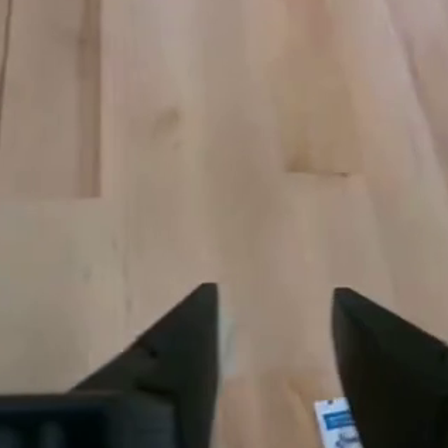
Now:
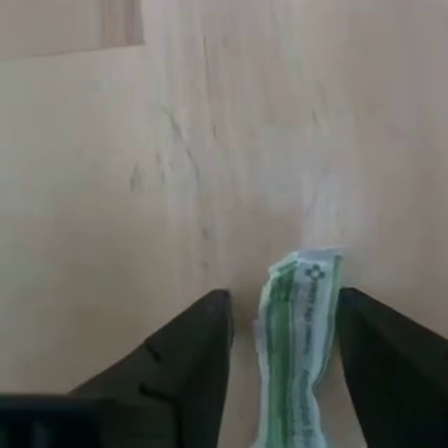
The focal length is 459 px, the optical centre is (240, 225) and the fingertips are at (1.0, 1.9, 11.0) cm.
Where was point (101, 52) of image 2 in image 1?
[76, 201]
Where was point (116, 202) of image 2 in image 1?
[74, 288]
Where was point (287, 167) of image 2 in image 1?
[178, 270]
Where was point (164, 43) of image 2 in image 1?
[113, 196]
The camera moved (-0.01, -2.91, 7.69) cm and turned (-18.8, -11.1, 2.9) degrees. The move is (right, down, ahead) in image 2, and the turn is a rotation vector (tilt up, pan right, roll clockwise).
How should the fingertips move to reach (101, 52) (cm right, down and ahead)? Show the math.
In image 1: (76, 201)
Lens distortion: small
Corrected for the turn = (76, 201) rotated by (18.8, 11.1, -2.9) degrees = (159, 53)
Shift in x = 159 - 101 = 58 px
Pixels from centre = 159 - 240 = -81 px
Depth = (focal length × move right - pixels from centre × move ahead) / shift = (459 × (-0.01) - (-81) × 7.69) / 58 = (-4.59 - (-622.89)) / 58 = 618.3 / 58 = 10.7 cm
Right of the camera = (x - centre x) × depth / focal length = (101 - 240) × 10.7 / 459 = -3.2 cm
Down from the camera = (y - centre y) × depth / focal length = (52 - 225) × 10.7 / 459 = -4.0 cm
Offset = (right, down, depth) - fingertips = (-3.2, -4.0, 10.7) - (1.0, 1.9, 11.0) = (-4.2, -5.9, -0.3) cm
Between the fingers? no
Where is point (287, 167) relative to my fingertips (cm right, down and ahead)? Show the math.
In image 1: (178, 270)
Lens distortion: small
Corrected for the turn = (178, 270) rotated by (18.8, 11.1, -2.9) degrees = (266, 118)
Shift in y = 118 - 167 = -49 px
Pixels from centre = 118 - 225 = -107 px
Depth = (focal length × move down - pixels from centre × move ahead) / shift = (459 × (-2.91) - (-107) × 7.69) / (-49) = (-1335.69 - (-822.83)) / (-49) = -512.86 / (-49) = 10.5 cm
Right of the camera = (x - centre x) × depth / focal length = (287 - 240) × 10.5 / 459 = 1.1 cm
Down from the camera = (y - centre y) × depth / focal length = (167 - 225) × 10.5 / 459 = -1.3 cm
Offset = (right, down, depth) - fingertips = (1.1, -1.3, 10.5) - (1.0, 1.9, 11.0) = (0.1, -3.2, -0.5) cm
Between the fingers? no
